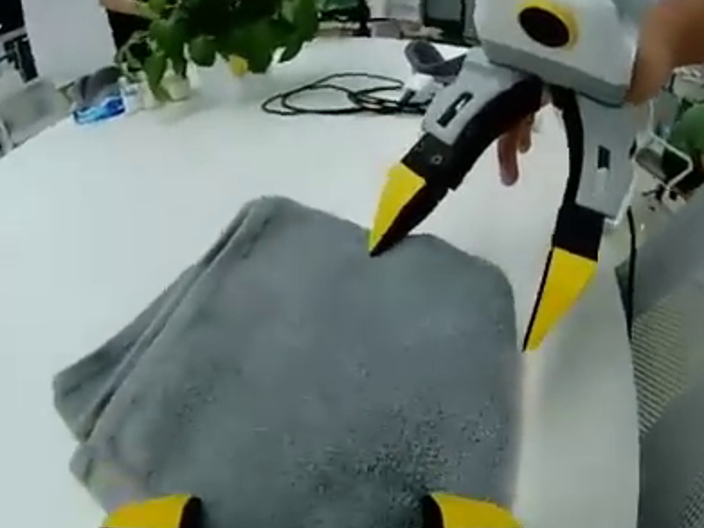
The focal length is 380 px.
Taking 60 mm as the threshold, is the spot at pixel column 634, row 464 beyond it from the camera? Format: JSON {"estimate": true}
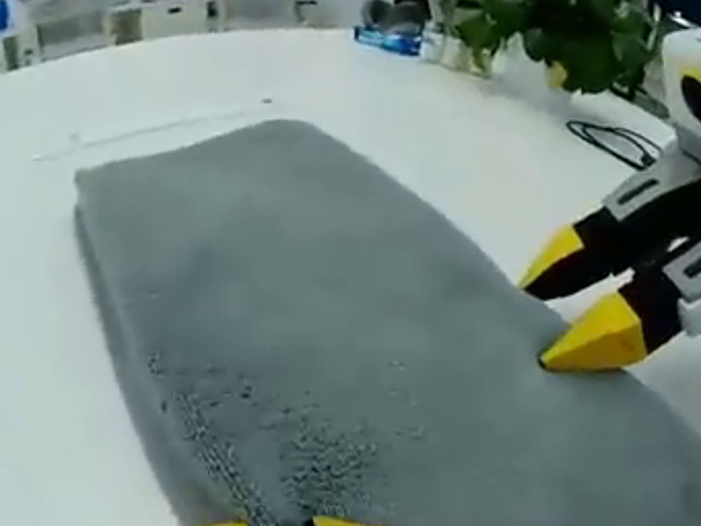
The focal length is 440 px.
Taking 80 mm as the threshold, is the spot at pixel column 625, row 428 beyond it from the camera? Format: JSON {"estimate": true}
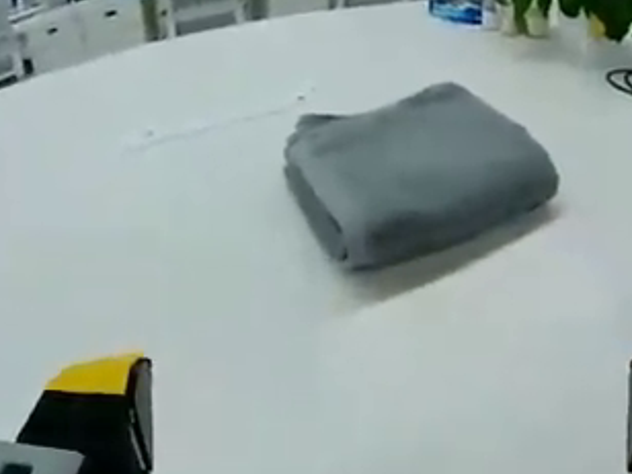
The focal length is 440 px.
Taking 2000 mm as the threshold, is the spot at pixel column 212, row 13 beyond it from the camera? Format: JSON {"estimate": true}
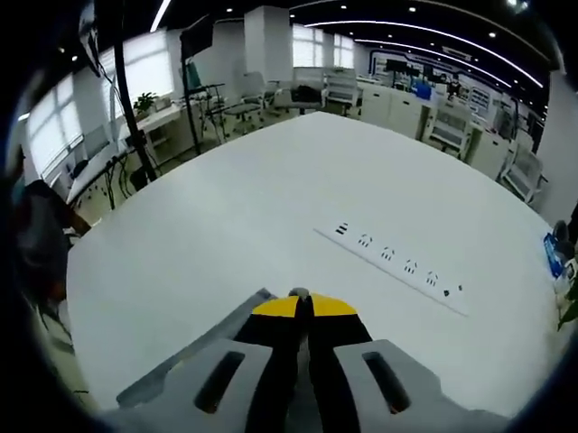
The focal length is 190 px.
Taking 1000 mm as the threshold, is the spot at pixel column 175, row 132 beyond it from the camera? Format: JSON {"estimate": true}
